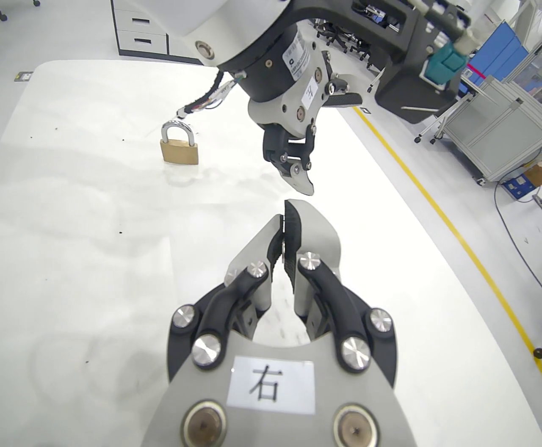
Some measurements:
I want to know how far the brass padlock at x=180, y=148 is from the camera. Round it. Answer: Approximately 26 centimeters.
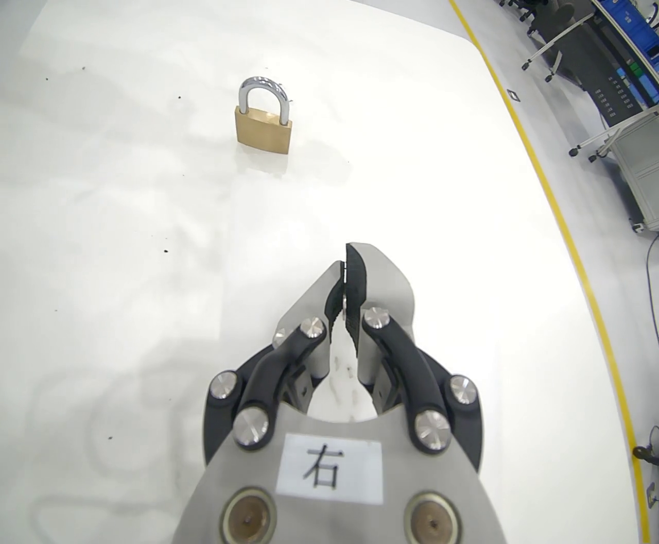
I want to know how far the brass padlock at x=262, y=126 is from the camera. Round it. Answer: Approximately 20 centimeters.
